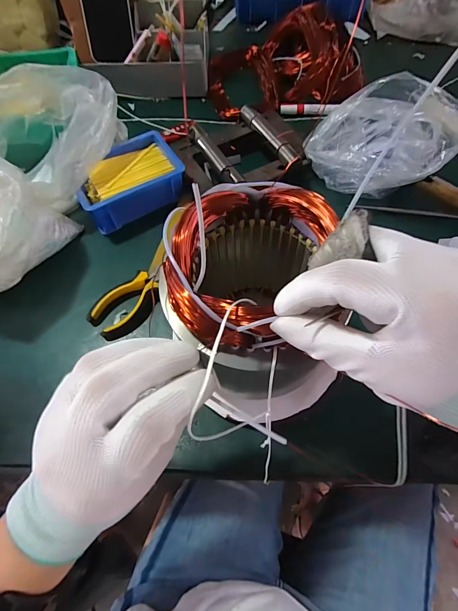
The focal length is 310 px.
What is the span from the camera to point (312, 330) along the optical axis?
0.166m

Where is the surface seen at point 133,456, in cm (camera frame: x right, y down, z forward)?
(-4.2, 6.8, 13.8)

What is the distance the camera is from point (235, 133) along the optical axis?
1.685 ft

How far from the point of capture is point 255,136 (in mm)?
515

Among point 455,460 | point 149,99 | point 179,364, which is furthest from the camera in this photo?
point 149,99

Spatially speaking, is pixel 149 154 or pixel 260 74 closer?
pixel 149 154

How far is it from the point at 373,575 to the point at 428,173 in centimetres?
54.9

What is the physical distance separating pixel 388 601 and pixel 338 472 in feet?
0.866

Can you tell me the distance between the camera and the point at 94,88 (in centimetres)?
42.9

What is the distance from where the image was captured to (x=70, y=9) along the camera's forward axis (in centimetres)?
53.9

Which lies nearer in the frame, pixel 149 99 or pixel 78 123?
pixel 78 123

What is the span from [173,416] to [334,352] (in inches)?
3.48

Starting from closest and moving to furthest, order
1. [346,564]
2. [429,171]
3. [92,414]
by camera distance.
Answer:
[92,414], [429,171], [346,564]

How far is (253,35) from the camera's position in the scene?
2.376 feet

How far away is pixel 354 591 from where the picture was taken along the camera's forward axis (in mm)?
404

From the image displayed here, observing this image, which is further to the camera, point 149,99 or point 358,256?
point 149,99

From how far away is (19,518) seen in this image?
7.53 inches

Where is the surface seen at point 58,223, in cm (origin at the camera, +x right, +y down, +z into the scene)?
(-22.6, -10.8, 43.3)

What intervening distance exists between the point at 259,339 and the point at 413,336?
0.354 ft

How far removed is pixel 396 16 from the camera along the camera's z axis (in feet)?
2.277

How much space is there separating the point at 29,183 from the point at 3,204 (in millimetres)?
62

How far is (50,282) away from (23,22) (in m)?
0.501

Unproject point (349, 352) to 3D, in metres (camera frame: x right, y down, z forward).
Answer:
(0.062, 0.025, 0.158)
